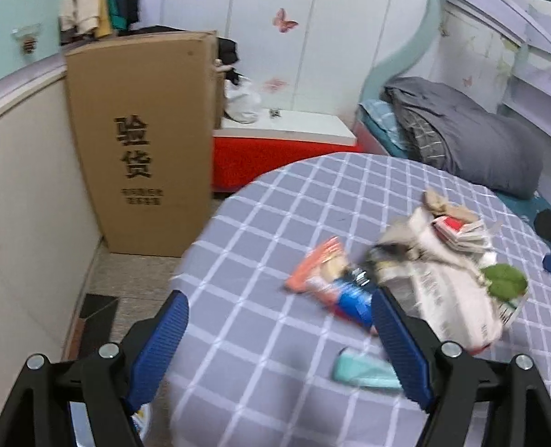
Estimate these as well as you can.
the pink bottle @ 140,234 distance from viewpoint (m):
Not in frame.
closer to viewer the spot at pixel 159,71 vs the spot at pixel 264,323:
spot at pixel 264,323
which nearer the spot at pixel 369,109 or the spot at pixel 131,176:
spot at pixel 131,176
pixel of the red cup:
Not visible.
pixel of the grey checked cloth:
276,416
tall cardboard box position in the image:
147,142
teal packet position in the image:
361,372
